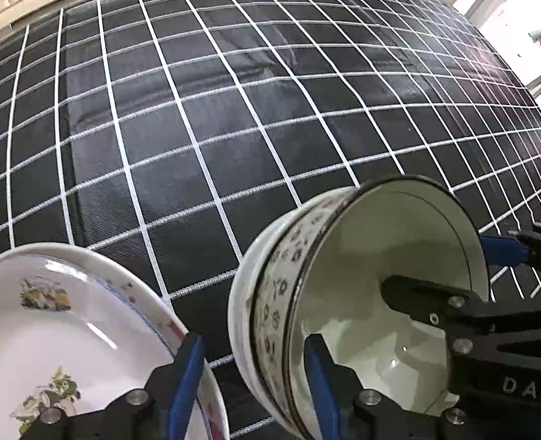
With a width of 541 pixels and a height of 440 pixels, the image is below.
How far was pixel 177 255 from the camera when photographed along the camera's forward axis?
0.570ft

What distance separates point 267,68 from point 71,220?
0.20 m

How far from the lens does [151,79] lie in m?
0.22

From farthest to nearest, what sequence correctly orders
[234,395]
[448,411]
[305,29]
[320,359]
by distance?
[305,29], [234,395], [320,359], [448,411]

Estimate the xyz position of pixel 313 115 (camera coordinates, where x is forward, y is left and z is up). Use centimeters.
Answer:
(23.1, -3.5, 8.5)

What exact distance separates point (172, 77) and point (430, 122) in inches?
9.80

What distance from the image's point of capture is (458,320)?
9.0 cm

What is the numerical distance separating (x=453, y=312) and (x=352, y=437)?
62mm

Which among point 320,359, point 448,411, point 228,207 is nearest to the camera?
point 448,411

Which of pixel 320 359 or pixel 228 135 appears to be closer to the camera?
pixel 320 359

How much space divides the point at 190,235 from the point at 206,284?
1.28 inches

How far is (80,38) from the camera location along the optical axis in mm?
227

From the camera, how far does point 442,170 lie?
24.6 cm

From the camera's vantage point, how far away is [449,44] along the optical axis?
36.4 centimetres

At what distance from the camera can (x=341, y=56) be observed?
271 millimetres

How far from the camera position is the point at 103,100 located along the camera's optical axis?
20.3cm

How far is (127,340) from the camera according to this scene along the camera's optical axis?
0.12 m

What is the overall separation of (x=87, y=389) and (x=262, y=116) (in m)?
0.22

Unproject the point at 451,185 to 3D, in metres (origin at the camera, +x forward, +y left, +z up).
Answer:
(0.242, -0.171, 0.038)

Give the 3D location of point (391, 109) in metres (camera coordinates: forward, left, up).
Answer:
(0.257, -0.117, 0.110)

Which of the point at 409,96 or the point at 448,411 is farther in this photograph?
the point at 409,96

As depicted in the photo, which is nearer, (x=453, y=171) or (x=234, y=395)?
(x=234, y=395)

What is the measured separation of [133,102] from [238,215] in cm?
12.7
